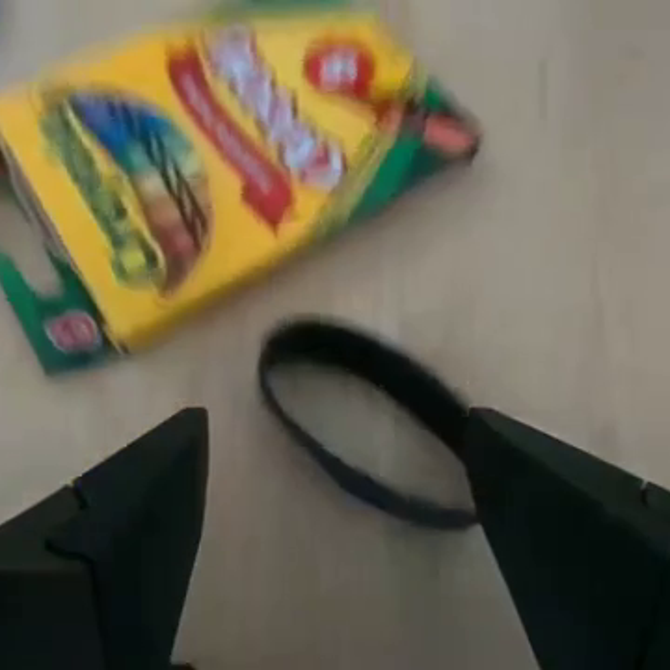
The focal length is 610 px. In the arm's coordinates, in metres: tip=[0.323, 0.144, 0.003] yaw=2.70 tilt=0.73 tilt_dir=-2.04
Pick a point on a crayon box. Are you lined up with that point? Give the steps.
Crayon box: at (196, 166)
Spot straight below the gripper: (337, 449)
Error right in the picture ~ -0.031 m
Error up in the picture ~ 0.064 m
Picture right, in the arm's axes = (cos(yaw), sin(yaw)) = (cos(2.70), sin(2.70)) = (-0.904, 0.427)
Picture up, in the arm's axes = (-sin(yaw), cos(yaw)) = (-0.427, -0.904)
Move = error right * picture right + error up * picture up = -0.031 * (-0.904, 0.427) + 0.064 * (-0.427, -0.904) = (0.001, -0.071) m
Target = tip + move = (0.323, 0.144) + (0.001, -0.071) = (0.324, 0.073) m
Distance to move = sqrt(0.001**2 + (-0.071)**2) = 0.071 m
Lined up (within 0.02 m)? 0.071 >= 0.02, so no
